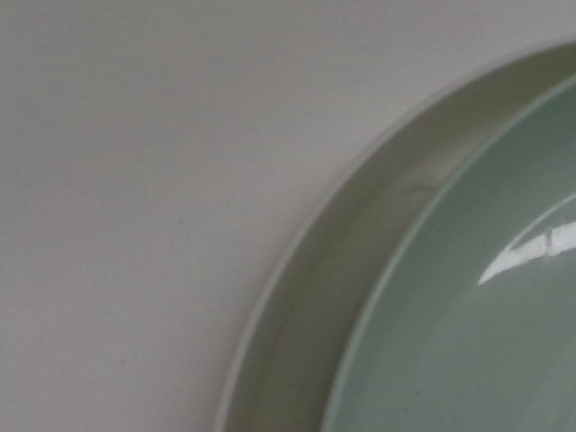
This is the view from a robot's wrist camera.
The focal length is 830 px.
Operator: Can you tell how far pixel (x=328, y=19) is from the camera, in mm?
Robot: 156 millimetres
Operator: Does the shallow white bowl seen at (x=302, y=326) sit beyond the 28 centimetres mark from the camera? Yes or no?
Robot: No
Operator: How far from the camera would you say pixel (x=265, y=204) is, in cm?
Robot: 15.3 centimetres
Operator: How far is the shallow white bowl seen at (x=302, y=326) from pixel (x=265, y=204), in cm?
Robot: 2.3 centimetres
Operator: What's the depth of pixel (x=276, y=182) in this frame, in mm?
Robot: 153 millimetres
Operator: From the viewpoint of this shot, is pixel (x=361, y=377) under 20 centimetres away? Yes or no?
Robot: Yes
